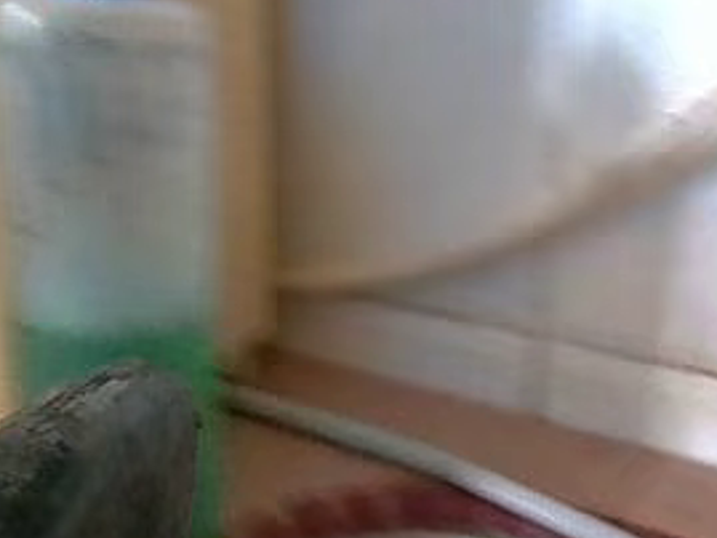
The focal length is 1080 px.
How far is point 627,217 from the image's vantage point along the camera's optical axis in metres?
0.406

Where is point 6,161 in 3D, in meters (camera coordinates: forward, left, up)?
(0.306, 0.096, 0.029)

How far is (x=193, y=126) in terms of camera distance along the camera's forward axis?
0.302 metres

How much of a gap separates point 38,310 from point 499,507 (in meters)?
0.171

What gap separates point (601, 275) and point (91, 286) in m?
0.203

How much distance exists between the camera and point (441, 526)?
374 mm

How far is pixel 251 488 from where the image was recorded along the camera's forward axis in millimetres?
387

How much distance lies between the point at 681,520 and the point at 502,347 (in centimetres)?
11.0

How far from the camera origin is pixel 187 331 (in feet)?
1.038

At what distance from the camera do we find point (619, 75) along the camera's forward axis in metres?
0.396

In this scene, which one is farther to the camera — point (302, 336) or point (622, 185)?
point (302, 336)

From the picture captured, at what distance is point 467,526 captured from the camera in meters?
0.373

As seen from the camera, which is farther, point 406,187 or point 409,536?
point 406,187

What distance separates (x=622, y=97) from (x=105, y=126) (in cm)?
19.7

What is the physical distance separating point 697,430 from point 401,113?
0.574 feet

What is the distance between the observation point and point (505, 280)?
17.23 inches

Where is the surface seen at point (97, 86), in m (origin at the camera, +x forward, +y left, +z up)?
(0.287, 0.067, 0.046)

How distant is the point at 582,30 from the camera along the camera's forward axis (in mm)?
401

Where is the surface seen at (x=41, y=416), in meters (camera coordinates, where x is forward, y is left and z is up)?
(0.081, 0.023, -0.011)

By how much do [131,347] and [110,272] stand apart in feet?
0.073
